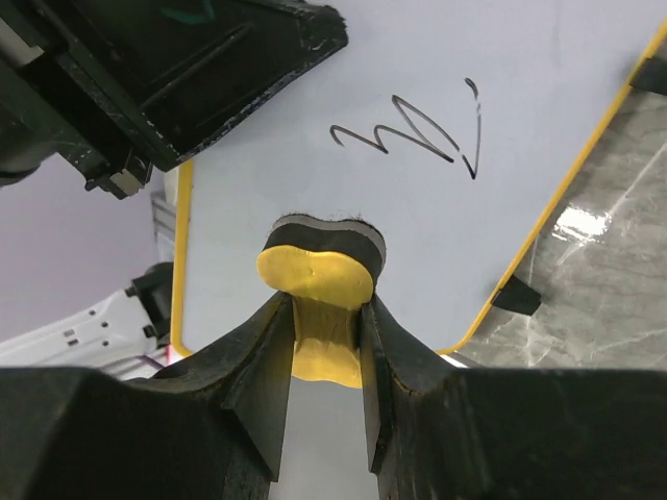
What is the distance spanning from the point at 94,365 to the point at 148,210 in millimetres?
380

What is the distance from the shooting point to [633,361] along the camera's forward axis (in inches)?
9.96

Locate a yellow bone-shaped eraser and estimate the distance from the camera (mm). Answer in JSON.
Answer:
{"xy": [318, 273], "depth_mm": 120}

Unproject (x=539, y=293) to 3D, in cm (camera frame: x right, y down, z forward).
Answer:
(13.8, 3.2, 28.4)

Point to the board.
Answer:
(438, 63)

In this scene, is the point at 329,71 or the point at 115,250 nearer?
the point at 329,71

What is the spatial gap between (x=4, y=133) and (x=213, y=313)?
0.441 feet

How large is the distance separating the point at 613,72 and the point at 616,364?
177 mm

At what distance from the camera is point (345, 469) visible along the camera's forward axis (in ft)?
1.653

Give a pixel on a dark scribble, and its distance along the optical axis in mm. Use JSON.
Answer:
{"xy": [422, 140], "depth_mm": 210}

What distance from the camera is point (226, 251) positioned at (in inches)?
8.56

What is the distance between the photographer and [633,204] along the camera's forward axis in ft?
0.765

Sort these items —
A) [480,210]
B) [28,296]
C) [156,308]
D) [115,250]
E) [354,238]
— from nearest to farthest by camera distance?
[354,238]
[480,210]
[156,308]
[28,296]
[115,250]

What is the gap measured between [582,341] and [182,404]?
29.2 cm

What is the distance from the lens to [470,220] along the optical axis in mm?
247

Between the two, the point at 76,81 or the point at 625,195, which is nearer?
the point at 76,81

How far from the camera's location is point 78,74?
0.125 meters

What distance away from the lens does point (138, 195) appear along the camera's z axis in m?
0.691

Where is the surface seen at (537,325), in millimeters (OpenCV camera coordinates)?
(140, 55, 291)

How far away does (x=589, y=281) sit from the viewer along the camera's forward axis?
10.22 inches
